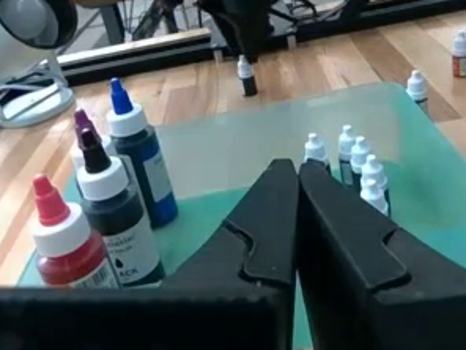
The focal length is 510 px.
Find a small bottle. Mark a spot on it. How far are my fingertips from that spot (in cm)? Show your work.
Where the fingertips would meet: at (303, 189), depth ≈ 11.0 cm
Small bottle: at (71, 262), depth ≈ 25.1 cm
Ahead = object depth - fingertip depth = 25.1 - 11.0 = 14.1 cm
Right of the fingertips ≈ -10.1 cm
Down from the fingertips ≈ 6.1 cm
Distance = √(ahead² + right² + down²) = √(14.1² + (-10.1)² + 6.1²) = 18.4 cm
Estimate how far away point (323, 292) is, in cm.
8.0
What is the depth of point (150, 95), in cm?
70.8
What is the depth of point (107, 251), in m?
0.273
